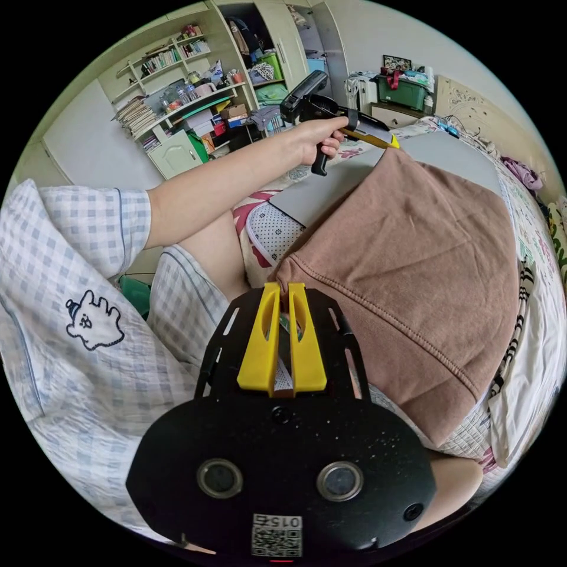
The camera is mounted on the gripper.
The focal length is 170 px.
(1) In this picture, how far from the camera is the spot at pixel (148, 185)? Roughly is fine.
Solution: 167 cm.
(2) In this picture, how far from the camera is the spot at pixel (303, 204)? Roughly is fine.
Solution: 27 cm.
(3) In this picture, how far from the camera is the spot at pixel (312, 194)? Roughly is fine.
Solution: 28 cm.
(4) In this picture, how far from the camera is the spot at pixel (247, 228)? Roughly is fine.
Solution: 30 cm.
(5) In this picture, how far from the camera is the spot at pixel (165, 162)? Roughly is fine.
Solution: 126 cm.
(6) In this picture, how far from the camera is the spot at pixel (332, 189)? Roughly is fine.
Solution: 28 cm.
